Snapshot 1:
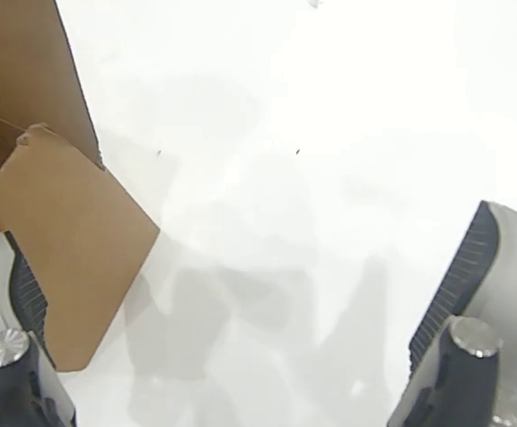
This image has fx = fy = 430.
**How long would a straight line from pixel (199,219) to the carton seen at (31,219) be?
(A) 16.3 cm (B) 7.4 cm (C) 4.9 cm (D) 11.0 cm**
(D)

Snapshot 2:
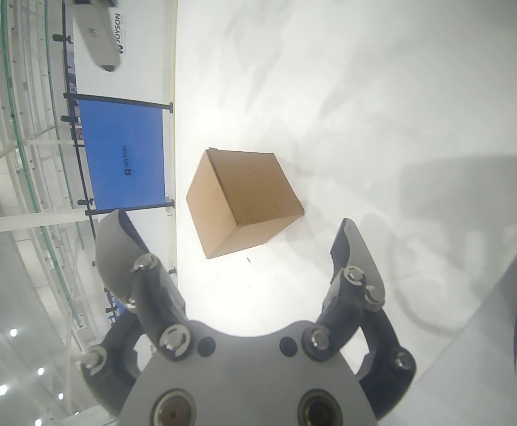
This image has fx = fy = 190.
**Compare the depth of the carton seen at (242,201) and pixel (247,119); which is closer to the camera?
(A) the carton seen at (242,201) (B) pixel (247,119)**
(A)

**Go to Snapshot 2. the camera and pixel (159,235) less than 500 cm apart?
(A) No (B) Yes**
(B)

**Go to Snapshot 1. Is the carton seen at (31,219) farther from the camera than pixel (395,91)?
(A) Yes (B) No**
(B)

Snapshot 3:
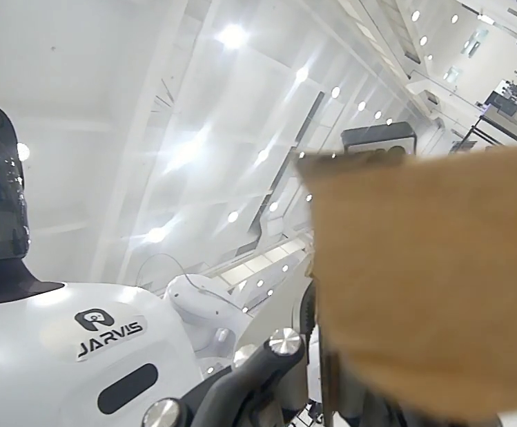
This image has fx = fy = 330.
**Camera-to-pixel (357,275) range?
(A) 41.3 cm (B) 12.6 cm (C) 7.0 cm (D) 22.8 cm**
(C)

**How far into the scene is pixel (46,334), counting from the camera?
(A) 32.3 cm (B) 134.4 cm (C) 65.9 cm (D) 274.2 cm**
(A)

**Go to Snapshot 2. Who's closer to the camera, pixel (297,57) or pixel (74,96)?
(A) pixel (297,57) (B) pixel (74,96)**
(A)

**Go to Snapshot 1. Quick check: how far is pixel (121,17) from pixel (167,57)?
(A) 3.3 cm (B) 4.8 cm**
(B)

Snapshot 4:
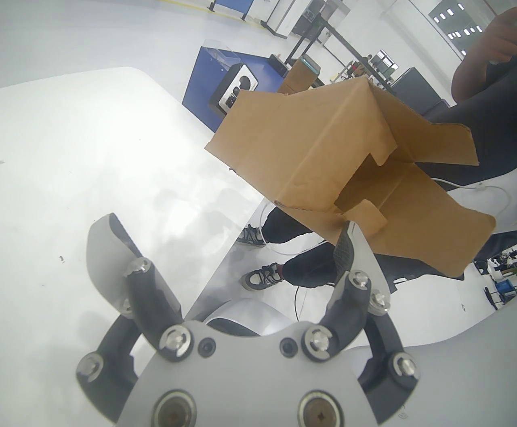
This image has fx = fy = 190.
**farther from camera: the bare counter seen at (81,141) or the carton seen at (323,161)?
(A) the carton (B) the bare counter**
(B)

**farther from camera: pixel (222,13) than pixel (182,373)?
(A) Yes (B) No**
(A)

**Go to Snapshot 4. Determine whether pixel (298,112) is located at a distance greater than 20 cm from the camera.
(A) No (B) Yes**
(A)

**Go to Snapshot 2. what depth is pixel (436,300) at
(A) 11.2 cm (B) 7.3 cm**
(A)

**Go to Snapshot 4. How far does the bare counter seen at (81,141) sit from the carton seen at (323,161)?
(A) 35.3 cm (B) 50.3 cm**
(B)

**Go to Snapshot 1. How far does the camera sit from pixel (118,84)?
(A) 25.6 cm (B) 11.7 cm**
(A)

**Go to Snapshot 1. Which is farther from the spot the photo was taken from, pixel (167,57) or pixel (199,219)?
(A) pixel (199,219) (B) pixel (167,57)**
(B)

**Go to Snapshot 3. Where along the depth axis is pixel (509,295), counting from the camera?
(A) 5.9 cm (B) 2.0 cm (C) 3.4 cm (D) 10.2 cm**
(A)

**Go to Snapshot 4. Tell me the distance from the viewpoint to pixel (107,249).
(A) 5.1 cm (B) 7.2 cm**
(B)

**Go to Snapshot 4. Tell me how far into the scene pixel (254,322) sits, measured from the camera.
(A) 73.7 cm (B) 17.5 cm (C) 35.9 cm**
(A)

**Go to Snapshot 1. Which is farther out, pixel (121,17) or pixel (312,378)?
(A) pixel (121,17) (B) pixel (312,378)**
(A)

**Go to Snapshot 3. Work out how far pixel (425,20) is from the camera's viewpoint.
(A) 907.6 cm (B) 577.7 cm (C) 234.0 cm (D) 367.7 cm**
(B)

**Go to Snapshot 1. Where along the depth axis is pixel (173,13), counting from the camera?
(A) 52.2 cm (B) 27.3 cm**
(B)

